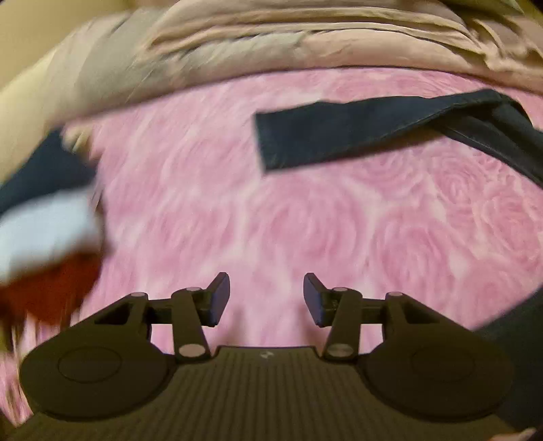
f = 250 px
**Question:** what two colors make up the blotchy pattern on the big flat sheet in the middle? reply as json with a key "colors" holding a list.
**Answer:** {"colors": ["pink", "white"]}

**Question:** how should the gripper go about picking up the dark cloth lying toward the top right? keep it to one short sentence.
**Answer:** pinch just the dark cloth by an edge and lift gently so the bedding underneath doesn't come along.

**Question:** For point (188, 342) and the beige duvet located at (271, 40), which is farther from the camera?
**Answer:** the beige duvet located at (271, 40)

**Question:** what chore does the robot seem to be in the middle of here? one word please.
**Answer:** laundry

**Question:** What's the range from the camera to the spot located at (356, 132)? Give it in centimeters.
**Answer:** 30.0 centimetres

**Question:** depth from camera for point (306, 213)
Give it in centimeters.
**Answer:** 25.4 centimetres

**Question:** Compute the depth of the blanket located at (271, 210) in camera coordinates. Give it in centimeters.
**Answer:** 26.4 centimetres

